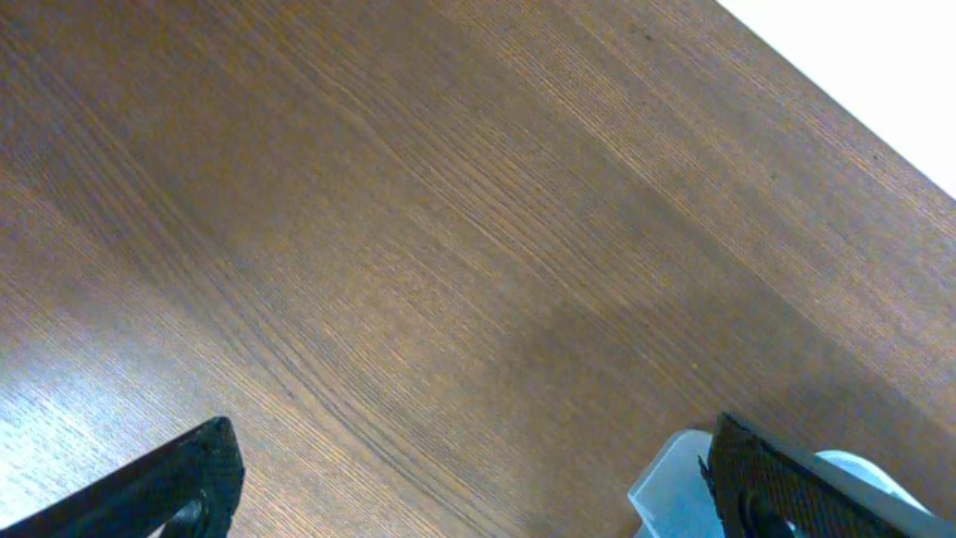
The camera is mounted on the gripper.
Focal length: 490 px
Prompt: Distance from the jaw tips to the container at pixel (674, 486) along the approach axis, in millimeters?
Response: Approx. 166 millimeters

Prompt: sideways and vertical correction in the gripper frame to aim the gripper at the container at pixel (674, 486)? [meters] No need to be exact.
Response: Right by 0.14 meters, down by 0.21 meters

